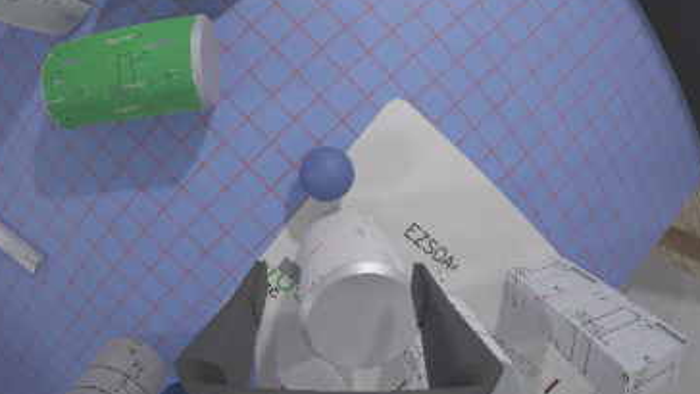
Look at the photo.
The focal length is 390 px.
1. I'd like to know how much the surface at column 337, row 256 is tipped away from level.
Approximately 90 degrees.
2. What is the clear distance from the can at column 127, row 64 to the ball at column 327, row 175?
Approximately 73 millimetres.
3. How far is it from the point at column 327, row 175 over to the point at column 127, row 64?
Approximately 149 millimetres.
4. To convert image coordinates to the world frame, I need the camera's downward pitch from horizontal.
Approximately 76 degrees.
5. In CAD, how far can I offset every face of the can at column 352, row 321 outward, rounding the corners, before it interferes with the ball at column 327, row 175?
Approximately 10 millimetres.
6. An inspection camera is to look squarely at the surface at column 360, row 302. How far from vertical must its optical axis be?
Approximately 0 degrees.
